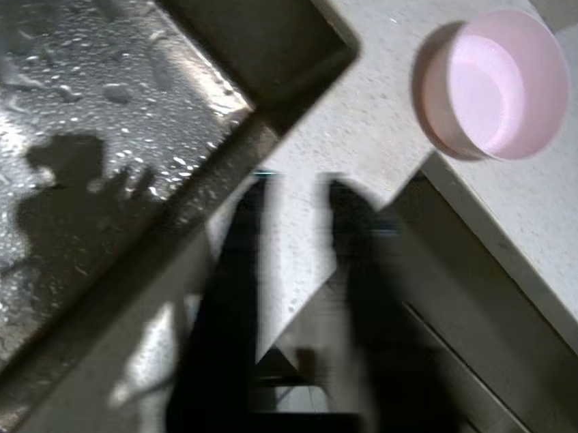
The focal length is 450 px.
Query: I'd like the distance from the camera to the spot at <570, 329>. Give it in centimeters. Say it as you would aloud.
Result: Forty-eight centimetres.
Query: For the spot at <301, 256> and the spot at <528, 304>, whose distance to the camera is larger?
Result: The spot at <528, 304>.
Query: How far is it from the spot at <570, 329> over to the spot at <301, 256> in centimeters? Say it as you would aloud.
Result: Thirty-two centimetres.
